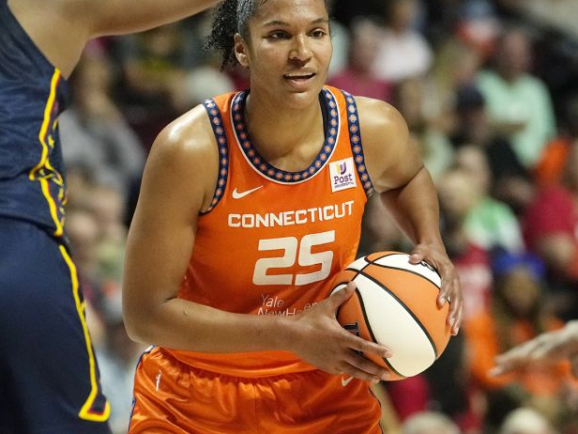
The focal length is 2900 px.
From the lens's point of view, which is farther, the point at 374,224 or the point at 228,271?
the point at 374,224

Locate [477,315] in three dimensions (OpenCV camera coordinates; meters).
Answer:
(1.07, 0.56, 16.50)

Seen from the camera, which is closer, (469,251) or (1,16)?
(1,16)

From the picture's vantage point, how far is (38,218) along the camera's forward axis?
573 cm

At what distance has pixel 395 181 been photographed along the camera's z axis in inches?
319

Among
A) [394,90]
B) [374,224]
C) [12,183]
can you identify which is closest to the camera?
[12,183]

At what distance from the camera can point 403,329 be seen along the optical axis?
23.4 ft

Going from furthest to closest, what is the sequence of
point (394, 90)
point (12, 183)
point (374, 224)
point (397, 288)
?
point (394, 90)
point (374, 224)
point (397, 288)
point (12, 183)

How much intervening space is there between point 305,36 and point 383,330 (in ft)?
2.79

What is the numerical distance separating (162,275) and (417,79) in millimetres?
11622

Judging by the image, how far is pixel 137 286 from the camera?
7425mm

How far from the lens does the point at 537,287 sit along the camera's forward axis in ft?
54.4

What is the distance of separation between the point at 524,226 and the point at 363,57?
153cm

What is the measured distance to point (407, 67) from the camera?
66.2 ft

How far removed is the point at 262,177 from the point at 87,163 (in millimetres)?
9114

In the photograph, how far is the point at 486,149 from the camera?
64.3 feet

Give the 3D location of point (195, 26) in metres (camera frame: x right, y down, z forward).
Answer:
(-0.61, -1.24, 18.91)

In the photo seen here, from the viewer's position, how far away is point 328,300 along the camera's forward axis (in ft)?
23.7

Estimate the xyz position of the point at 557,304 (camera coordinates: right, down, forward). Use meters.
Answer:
(1.61, 0.53, 17.40)

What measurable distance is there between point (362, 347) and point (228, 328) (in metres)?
0.43

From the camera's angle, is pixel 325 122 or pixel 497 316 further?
pixel 497 316

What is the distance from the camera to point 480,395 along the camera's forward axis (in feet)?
51.7

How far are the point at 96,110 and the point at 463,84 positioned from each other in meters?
3.96
